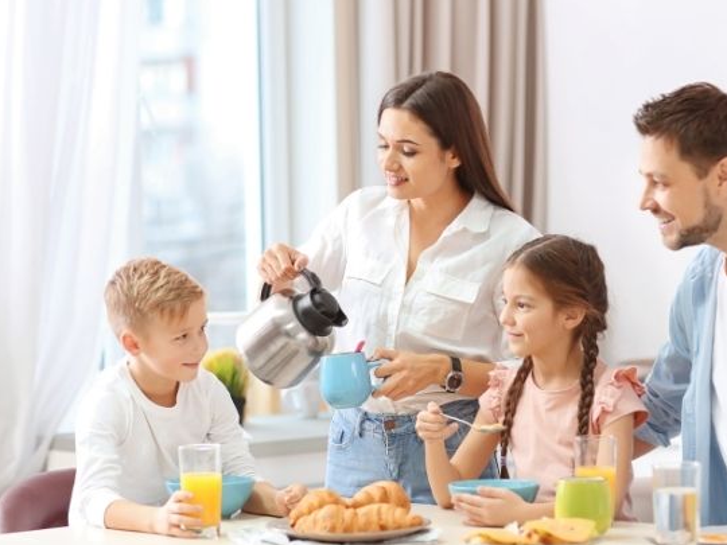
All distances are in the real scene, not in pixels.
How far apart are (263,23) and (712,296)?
2777 millimetres

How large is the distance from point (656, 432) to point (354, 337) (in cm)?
67

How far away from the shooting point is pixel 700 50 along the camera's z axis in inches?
173

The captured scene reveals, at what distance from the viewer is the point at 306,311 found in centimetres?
265

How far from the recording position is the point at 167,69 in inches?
186

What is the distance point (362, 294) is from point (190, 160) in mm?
1957

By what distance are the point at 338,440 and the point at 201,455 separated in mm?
743

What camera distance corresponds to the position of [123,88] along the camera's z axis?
4.19 meters

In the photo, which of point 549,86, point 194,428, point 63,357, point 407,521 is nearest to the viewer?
point 407,521

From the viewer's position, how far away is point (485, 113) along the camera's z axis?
482 cm

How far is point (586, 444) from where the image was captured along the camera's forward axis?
2104 millimetres

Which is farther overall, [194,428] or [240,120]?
[240,120]

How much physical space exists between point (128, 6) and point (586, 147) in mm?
1519

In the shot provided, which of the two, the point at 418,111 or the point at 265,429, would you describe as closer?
the point at 418,111

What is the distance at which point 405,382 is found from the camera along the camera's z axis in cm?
260

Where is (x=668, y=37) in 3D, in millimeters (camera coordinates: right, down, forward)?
(915, -707, 4490)

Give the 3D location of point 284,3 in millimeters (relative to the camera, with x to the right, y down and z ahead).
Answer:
(-260, -888, 4901)

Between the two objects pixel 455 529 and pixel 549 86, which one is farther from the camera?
pixel 549 86

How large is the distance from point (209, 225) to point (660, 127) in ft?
8.55

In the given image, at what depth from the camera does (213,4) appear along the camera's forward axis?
190 inches

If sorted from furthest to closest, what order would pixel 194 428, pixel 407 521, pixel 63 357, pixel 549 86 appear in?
pixel 549 86 → pixel 63 357 → pixel 194 428 → pixel 407 521

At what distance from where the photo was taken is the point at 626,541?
6.79ft

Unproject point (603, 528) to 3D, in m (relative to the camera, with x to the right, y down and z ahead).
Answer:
(0.33, 0.35, 2.06)
